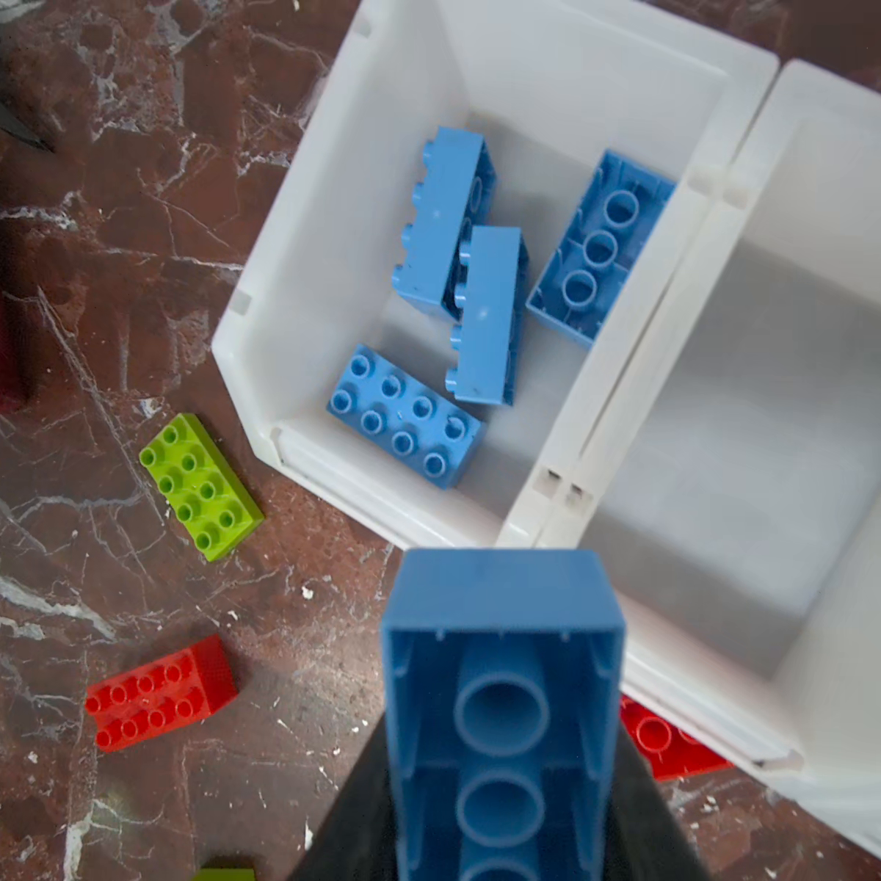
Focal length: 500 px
1. Scanning this image right to left, as in Arabic, would you reach the hollow-side-up blue brick near x=625, y=197 after or before the centre?
1. after 2. before
2.
2. If the image were rotated 180 degrees, which side of the red lego near x=165, y=695 would the blue lego near x=504, y=622 be on, right or left?
1. left 2. right
1.
3. Which direction would be a mistaken instruction for sliding from the hollow-side-up blue brick near x=625, y=197 over to the red lego near x=165, y=695 in this image, left or right?
1. left 2. right
2.
4. If depth is the z coordinate along the optical axis, pointing away from the lens, is the depth of the blue lego near x=504, y=622 lower than that of the red lego near x=165, y=695?
1. yes 2. no
1.
5. To slide the blue lego near x=504, y=622 until it touches the green brick near x=195, y=479, which way, left or right, must the blue lego near x=504, y=622 be pushed as seen in the image?
1. right 2. left
2.
